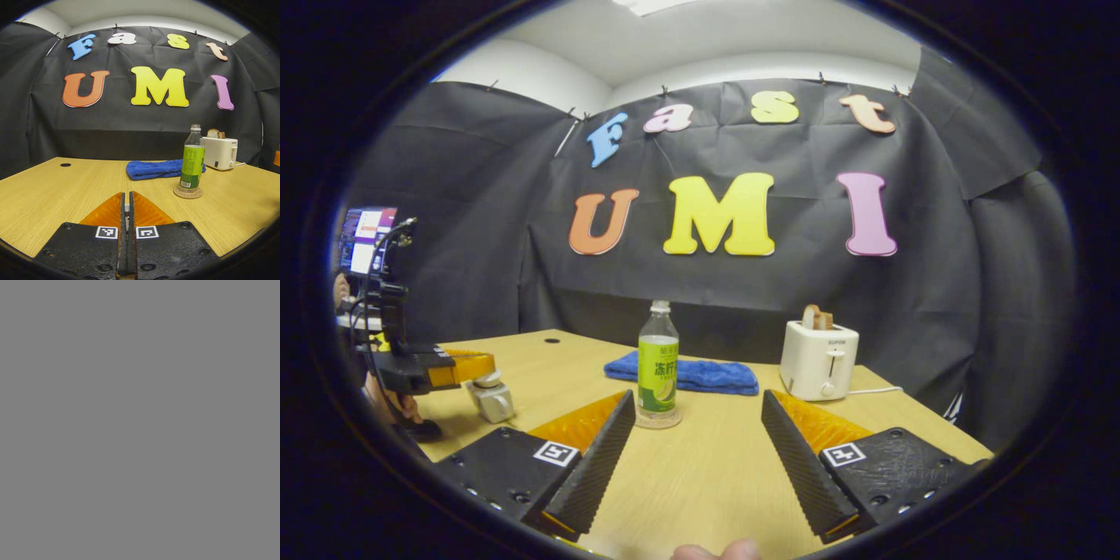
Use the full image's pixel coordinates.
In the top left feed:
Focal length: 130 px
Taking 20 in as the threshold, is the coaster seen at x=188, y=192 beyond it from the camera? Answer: No
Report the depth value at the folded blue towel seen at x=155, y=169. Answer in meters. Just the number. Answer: 0.424
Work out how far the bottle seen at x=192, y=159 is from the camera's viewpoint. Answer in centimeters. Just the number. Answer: 28.3
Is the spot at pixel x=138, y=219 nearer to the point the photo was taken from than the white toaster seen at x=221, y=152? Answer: Yes
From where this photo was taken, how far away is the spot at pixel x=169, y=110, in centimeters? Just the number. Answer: 66.0
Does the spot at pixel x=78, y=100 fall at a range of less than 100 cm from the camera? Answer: Yes
